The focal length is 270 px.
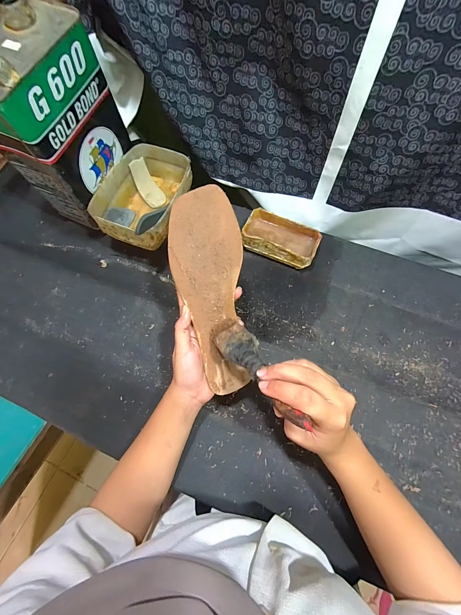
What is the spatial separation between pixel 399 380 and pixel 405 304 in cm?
12.5

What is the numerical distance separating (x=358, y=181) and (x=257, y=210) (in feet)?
0.69

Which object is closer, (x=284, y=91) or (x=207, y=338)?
(x=207, y=338)

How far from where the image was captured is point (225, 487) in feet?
1.15

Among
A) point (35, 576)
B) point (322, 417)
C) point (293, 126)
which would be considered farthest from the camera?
point (293, 126)

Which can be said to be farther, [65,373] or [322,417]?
[65,373]

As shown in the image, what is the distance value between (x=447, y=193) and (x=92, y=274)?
0.69 metres

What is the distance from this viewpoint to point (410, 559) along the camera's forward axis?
0.25 m

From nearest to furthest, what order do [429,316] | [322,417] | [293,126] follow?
[322,417] → [429,316] → [293,126]

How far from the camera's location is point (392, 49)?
1.143 ft

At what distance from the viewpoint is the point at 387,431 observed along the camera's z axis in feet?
1.24

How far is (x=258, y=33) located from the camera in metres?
0.41

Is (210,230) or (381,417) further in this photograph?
(381,417)

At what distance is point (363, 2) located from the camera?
1.062 ft

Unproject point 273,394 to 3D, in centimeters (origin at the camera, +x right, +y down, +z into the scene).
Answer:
(3.5, 7.2, 22.4)

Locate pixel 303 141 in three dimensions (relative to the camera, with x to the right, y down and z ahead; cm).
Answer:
(13.6, -31.0, 50.3)

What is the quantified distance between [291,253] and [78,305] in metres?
0.36

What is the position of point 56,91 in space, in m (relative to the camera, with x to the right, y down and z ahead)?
(-0.209, -0.259, 0.323)

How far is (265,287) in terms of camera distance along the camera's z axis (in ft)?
1.58

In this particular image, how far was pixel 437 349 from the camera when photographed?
44.4cm

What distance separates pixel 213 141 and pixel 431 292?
1.625ft

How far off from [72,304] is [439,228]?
0.76m

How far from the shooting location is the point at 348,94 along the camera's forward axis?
403 millimetres
